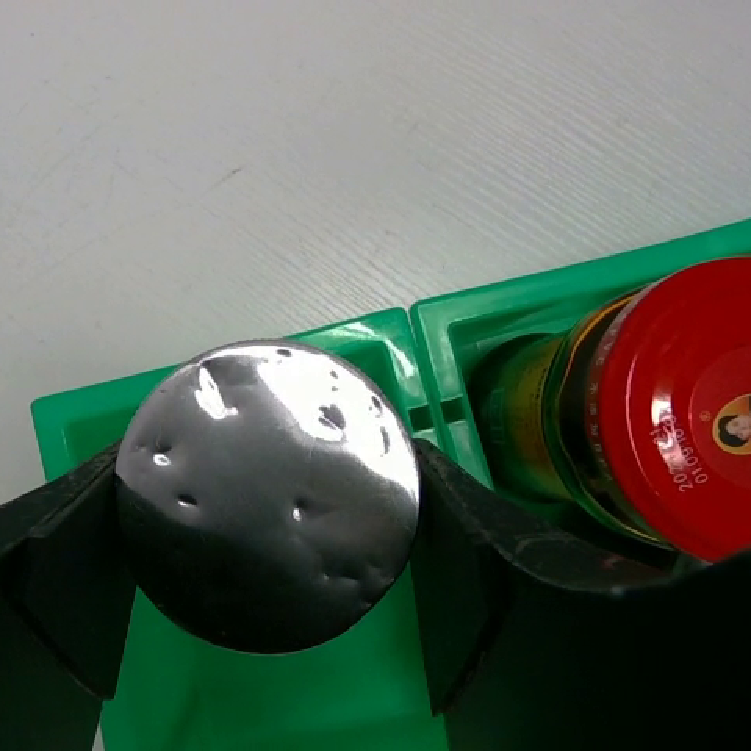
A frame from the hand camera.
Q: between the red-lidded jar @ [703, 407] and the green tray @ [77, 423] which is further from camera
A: green tray
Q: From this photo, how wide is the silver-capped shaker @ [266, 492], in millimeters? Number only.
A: 56
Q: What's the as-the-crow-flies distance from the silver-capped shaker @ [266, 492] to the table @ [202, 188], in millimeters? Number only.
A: 198
